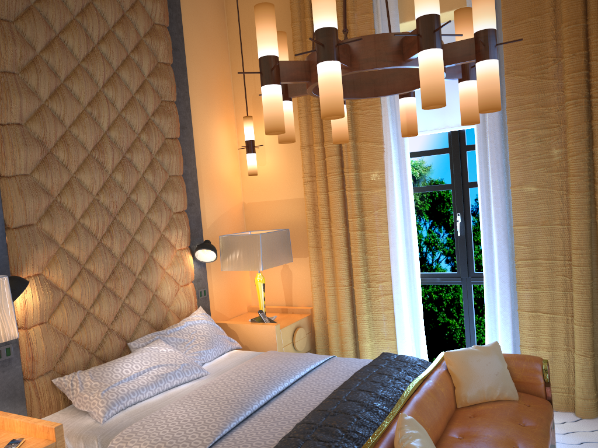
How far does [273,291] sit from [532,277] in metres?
2.30

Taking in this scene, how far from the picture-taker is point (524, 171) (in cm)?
365

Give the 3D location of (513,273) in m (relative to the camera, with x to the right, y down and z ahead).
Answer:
(1.59, 0.29, 3.84)

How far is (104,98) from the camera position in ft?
11.5

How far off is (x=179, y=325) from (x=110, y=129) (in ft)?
4.90

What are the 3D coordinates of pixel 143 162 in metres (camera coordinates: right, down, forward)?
(-1.14, -0.53, 3.80)

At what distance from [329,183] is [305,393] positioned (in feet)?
6.32

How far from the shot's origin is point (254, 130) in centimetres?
489

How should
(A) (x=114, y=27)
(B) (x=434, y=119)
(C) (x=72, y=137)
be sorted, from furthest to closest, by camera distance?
(B) (x=434, y=119) → (A) (x=114, y=27) → (C) (x=72, y=137)

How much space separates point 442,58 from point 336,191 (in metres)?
2.47

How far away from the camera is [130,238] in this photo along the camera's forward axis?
3.67 meters

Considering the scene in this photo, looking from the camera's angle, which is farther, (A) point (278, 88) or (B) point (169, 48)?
(B) point (169, 48)

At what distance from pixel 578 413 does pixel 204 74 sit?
156 inches

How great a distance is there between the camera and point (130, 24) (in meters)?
3.75

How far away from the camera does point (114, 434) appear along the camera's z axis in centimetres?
269

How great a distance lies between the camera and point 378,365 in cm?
320

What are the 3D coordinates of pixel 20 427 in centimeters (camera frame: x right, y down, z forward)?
(-138, 96, 256)

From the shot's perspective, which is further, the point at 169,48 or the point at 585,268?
the point at 169,48

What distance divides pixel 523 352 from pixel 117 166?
3.21 meters

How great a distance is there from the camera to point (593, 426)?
3.43m

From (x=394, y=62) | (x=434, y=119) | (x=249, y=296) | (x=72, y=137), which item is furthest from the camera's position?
(x=249, y=296)

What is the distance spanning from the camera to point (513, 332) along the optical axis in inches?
149

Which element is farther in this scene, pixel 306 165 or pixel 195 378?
pixel 306 165
